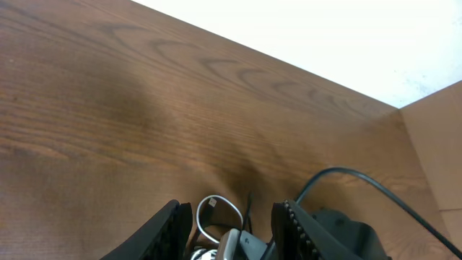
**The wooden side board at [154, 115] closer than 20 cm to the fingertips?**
No

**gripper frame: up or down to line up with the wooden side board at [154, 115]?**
Down

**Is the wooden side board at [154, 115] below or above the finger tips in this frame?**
Above

